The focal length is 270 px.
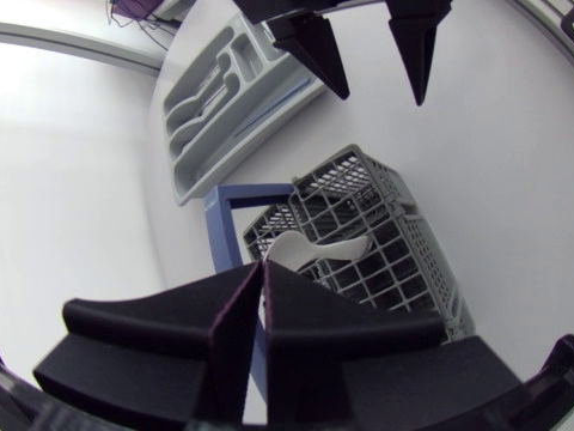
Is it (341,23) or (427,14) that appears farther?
(341,23)

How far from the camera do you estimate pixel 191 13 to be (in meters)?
0.630

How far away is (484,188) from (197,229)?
50.4 cm

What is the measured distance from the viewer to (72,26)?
793mm

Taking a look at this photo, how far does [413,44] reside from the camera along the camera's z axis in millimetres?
132

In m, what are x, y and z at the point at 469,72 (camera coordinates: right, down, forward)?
(0.212, -0.157, 0.226)

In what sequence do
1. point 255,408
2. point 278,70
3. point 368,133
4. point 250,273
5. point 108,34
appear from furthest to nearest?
point 108,34 > point 255,408 > point 278,70 > point 368,133 > point 250,273

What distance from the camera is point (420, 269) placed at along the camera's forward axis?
0.166 m

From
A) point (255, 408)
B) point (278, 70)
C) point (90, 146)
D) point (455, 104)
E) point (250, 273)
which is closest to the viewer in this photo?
point (250, 273)

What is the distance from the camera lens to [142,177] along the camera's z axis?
77.5 centimetres

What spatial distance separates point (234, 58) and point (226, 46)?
0.157 ft

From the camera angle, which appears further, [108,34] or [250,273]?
[108,34]

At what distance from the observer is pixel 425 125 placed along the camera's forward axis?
0.268 meters

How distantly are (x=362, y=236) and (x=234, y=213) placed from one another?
1.021 feet

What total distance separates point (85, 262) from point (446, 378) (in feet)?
2.342

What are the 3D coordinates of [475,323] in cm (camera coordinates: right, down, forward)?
(20.7, 12.2, 22.8)

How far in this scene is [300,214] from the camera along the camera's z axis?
228 millimetres

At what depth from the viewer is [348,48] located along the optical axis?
0.324 m

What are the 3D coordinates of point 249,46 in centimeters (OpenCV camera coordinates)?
(-6.7, -31.4, 43.1)

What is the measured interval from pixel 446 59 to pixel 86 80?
1.161m

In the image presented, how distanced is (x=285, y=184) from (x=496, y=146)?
228 mm

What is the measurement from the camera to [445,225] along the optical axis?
0.844 ft

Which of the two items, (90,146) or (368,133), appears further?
(90,146)
